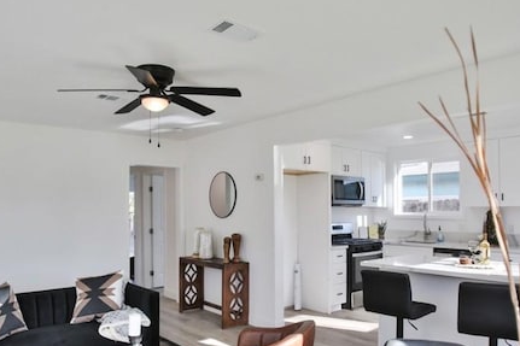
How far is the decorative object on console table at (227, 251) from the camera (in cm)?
533.6
